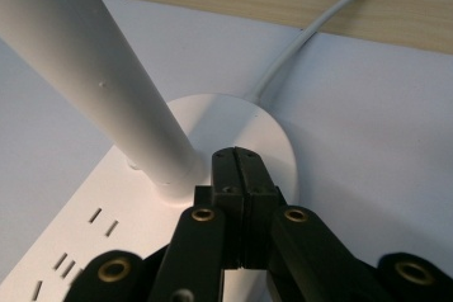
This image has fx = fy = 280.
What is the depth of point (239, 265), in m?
0.077
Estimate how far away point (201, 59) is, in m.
0.213
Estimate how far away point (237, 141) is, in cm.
12.9
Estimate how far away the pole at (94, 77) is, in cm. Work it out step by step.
Actual size ≈ 2.0 cm
Opposite edges: (71, 101), (127, 43)
Size in pixels = √((127 - 71)² + (101 - 43)²) = 81 px
Distance = focal length × actual size / size in pixels = 280 × 2.0 / 81 = 6.9 cm
